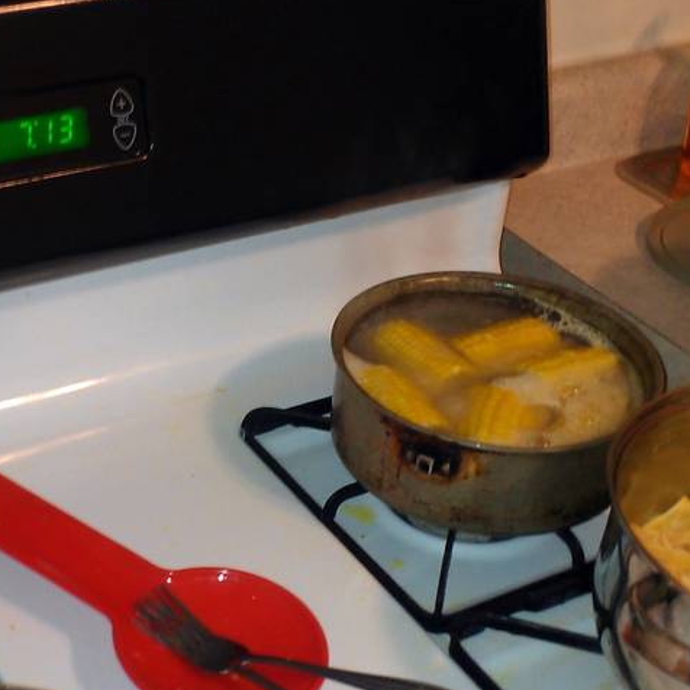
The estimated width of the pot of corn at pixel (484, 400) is 20.5 cm.
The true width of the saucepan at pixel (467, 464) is 19.4 cm.
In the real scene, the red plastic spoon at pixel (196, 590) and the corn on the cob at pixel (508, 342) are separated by 28.1 cm, point to point.
